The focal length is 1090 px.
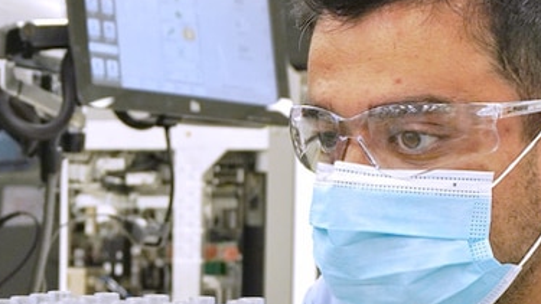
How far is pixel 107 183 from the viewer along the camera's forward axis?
436 centimetres

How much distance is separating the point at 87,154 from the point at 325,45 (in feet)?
9.40

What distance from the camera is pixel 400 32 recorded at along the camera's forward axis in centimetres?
165

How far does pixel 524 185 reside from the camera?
1.71 metres

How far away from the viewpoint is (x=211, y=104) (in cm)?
282

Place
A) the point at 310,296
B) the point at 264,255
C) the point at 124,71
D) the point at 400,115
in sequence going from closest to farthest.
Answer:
the point at 400,115 → the point at 310,296 → the point at 124,71 → the point at 264,255

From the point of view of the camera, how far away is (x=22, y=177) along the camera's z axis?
2.84 meters

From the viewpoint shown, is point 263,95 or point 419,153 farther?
point 263,95

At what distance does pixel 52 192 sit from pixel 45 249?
16cm

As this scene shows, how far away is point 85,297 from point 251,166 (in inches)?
105

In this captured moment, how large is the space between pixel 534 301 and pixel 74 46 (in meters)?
1.19

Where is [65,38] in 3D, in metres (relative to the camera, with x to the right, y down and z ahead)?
(-0.48, -0.26, 2.53)

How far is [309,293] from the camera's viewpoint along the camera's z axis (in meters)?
2.11

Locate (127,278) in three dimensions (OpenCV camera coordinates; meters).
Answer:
(-0.56, 0.50, 4.26)

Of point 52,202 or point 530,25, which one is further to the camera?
point 52,202

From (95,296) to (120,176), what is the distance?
309cm

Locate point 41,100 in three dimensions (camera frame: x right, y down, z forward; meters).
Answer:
(-0.58, -0.13, 2.74)

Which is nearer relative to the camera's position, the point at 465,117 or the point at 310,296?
the point at 465,117

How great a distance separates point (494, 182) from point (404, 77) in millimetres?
216

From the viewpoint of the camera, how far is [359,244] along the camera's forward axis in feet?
5.52

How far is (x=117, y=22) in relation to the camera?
2.58m

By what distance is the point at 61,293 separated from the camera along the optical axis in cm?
138

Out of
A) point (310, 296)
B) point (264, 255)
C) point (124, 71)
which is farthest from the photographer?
point (264, 255)
